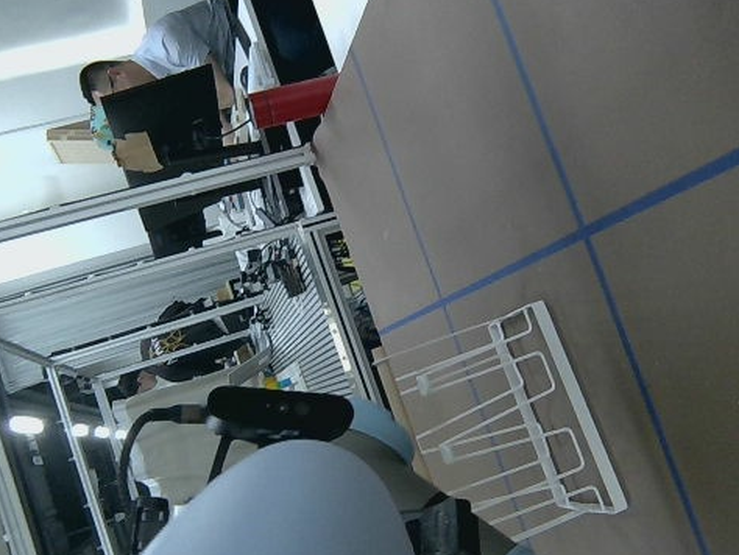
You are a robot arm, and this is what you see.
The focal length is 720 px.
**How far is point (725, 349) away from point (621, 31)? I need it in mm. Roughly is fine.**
240mm

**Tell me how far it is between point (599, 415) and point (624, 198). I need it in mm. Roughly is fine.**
239mm

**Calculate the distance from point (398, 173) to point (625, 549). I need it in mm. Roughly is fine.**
571mm

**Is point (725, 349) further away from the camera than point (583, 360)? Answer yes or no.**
no

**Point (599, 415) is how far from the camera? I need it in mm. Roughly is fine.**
704mm

